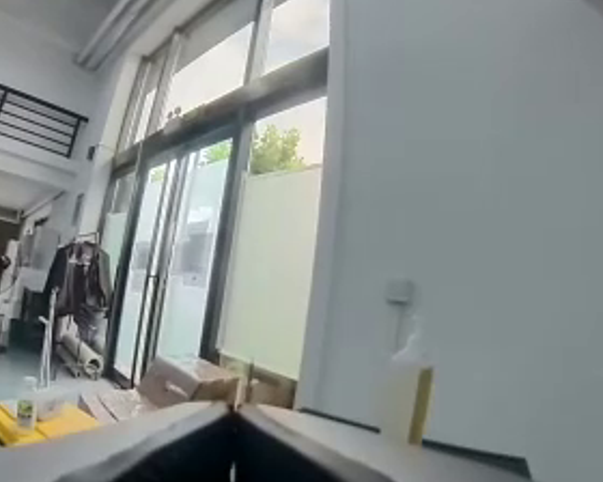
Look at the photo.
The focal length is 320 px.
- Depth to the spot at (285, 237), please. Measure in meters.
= 1.97
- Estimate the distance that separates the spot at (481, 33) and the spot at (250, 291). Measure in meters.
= 1.81
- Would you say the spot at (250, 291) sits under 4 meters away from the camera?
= Yes.
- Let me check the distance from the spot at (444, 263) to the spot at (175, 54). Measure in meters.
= 4.11
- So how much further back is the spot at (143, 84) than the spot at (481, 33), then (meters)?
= 2.97
